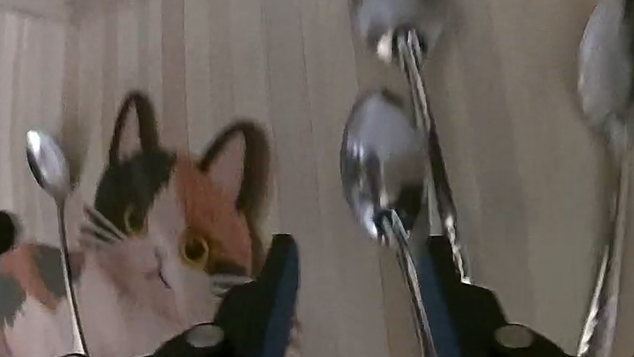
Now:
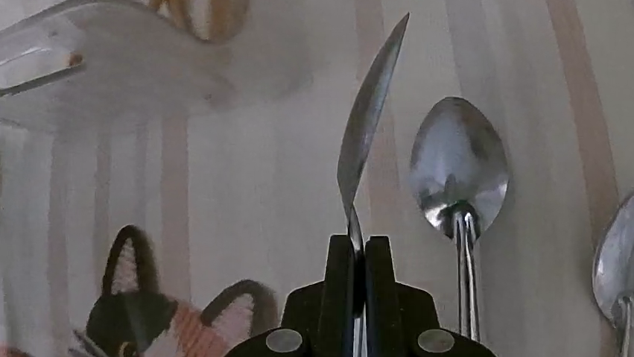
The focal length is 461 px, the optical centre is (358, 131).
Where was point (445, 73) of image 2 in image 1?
out of view
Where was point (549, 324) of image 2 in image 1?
[539, 145]
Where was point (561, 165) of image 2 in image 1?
out of view
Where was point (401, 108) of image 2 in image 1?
out of view
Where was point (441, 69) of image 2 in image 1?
out of view
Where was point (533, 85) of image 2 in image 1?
out of view
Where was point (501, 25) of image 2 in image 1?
out of view
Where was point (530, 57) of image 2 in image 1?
out of view
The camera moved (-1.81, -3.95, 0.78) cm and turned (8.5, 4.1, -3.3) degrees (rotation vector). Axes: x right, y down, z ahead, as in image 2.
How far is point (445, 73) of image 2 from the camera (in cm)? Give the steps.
In image 1: out of view, so can't triangulate
Depth ≈ 17.7 cm
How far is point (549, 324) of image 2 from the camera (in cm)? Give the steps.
In image 1: (539, 145)
Lens distortion: too large to triangulate
Depth ≈ 14.8 cm
